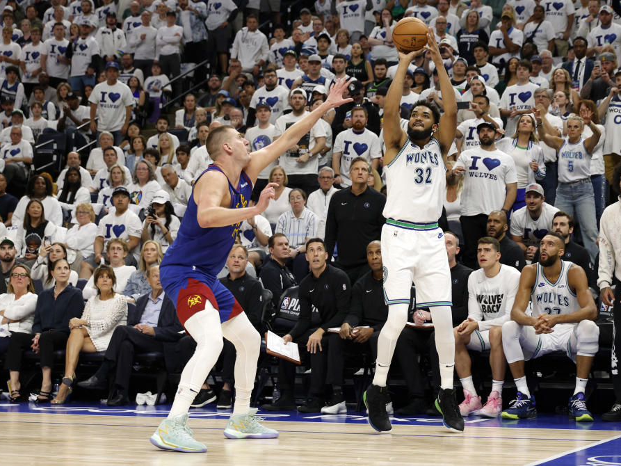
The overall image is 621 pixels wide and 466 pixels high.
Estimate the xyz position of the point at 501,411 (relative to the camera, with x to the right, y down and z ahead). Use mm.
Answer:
(1787, 1673, 7878)

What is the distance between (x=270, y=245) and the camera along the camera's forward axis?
1021 centimetres

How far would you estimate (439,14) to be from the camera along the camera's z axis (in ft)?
51.1

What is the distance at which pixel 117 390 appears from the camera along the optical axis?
948 cm

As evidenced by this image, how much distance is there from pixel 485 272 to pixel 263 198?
412cm

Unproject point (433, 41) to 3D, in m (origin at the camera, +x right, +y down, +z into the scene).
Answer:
(0.88, -1.37, 5.99)

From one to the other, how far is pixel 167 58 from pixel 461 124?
828 cm

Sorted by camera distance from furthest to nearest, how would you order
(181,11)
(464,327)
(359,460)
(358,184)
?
1. (181,11)
2. (358,184)
3. (464,327)
4. (359,460)

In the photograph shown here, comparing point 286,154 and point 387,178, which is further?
point 286,154

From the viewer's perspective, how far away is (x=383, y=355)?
6.11m

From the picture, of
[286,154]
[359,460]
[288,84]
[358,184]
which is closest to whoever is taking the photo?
[359,460]

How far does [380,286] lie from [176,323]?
97.0 inches

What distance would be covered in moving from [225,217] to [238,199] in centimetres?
61

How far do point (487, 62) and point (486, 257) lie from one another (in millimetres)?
7472

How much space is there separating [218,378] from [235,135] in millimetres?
5128

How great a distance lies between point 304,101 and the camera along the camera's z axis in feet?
42.0

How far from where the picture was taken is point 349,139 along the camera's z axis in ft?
40.7

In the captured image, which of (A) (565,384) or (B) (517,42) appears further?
(B) (517,42)

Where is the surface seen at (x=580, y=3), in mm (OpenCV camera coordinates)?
(5062, -4300, 15780)

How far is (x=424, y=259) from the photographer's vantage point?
606 cm

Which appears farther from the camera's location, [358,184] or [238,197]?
[358,184]

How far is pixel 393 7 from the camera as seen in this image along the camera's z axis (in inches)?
650

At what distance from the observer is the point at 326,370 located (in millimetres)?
8651
